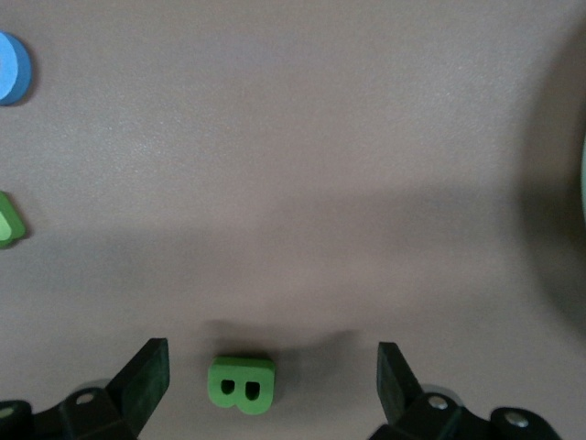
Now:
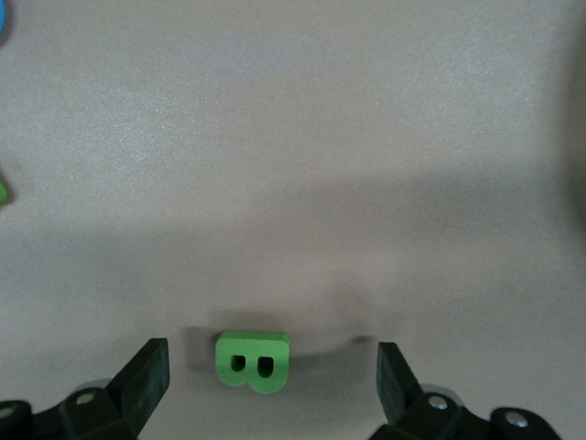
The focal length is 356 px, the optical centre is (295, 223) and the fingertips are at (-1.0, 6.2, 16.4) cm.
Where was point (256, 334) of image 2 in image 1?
[246, 359]
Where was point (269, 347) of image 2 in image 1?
[257, 374]
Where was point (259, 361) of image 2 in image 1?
[247, 385]
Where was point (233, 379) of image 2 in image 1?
[222, 401]
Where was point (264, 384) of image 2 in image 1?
[251, 406]
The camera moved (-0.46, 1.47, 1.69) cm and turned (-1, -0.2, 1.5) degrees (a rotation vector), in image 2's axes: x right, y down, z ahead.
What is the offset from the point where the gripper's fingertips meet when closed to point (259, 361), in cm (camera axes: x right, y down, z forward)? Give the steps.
In image 1: (247, 385)
Lens distortion: small
Corrected for the turn = (247, 385) rotated by (1, 0.2, -1.5) degrees = (253, 379)
Disparity in y = 379 - 361 = 18 px
Pixels from centre = 379 - 223 = 156 px
Depth = (focal length · move down - pixels from centre · move ahead) / disparity = (356 · 1.47 - 156 · 1.69) / 18 = (523.32 - 263.64) / 18 = 259.68 / 18 = 14.4 cm
Right of the camera = (x - centre x) · depth / focal length = (259 - 295) · 14.4 / 356 = -1.5 cm
Down from the camera = (y - centre y) · depth / focal length = (361 - 223) · 14.4 / 356 = 5.6 cm
From the fingertips = (right, down, depth) - fingertips = (-1.5, 5.6, 14.4) - (-1.0, 6.2, 16.4) = (-0.5, -0.6, -2.0) cm
Between the fingers? yes
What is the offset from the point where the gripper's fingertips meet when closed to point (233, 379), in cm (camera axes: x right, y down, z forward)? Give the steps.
In image 1: (222, 401)
Lens distortion: small
Corrected for the turn = (222, 401) rotated by (1, 0.2, -1.5) degrees = (228, 395)
Disparity in y = 395 - 379 = 16 px
Pixels from centre = 395 - 223 = 172 px
Depth = (focal length · move down - pixels from centre · move ahead) / disparity = (356 · 1.47 - 172 · 1.69) / 16 = (523.32 - 290.68) / 16 = 232.64 / 16 = 14.5 cm
Right of the camera = (x - centre x) · depth / focal length = (233 - 295) · 14.5 / 356 = -2.5 cm
Down from the camera = (y - centre y) · depth / focal length = (379 - 223) · 14.5 / 356 = 6.4 cm
From the fingertips = (right, down, depth) - fingertips = (-2.5, 6.4, 14.5) - (-1.0, 6.2, 16.4) = (-1.5, 0.2, -1.9) cm
Between the fingers? yes
